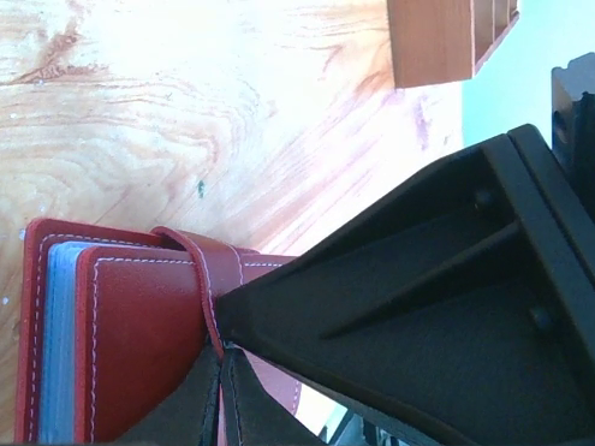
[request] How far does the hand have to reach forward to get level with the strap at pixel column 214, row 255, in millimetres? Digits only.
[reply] 24
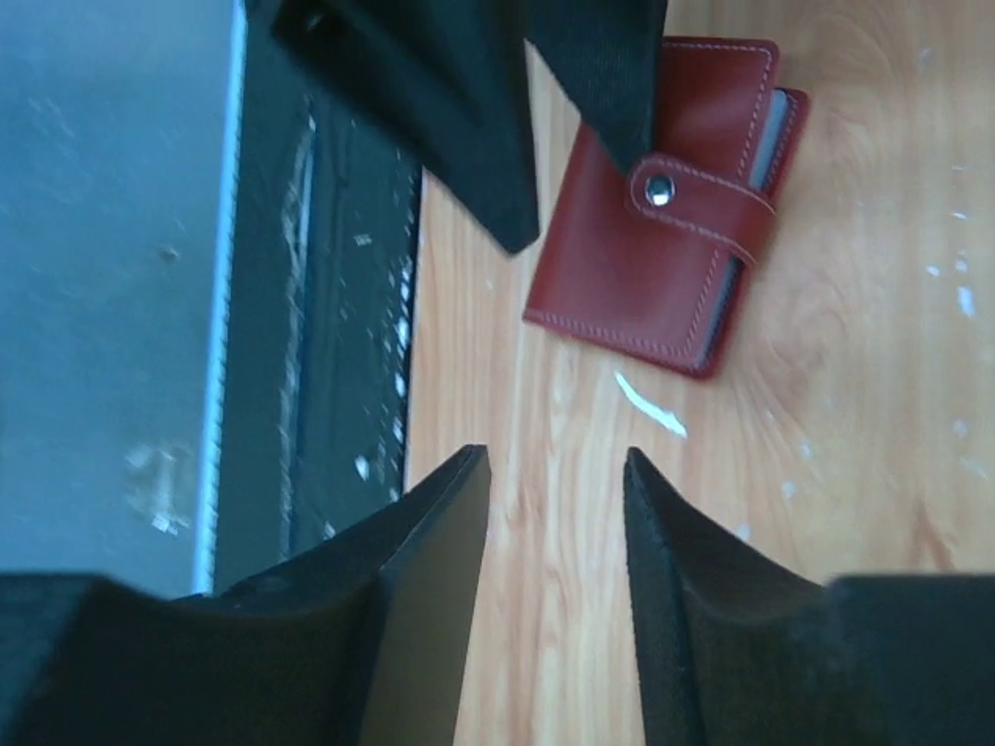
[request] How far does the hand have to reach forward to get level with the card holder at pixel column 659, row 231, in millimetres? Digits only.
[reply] 96
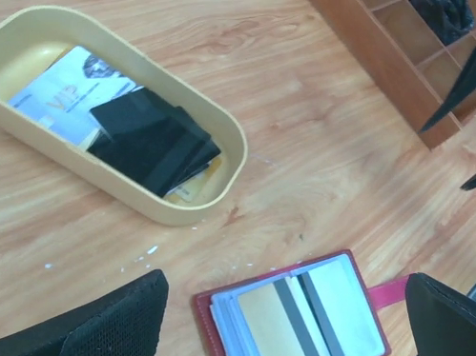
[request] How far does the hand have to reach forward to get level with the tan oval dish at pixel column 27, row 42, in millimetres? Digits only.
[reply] 226
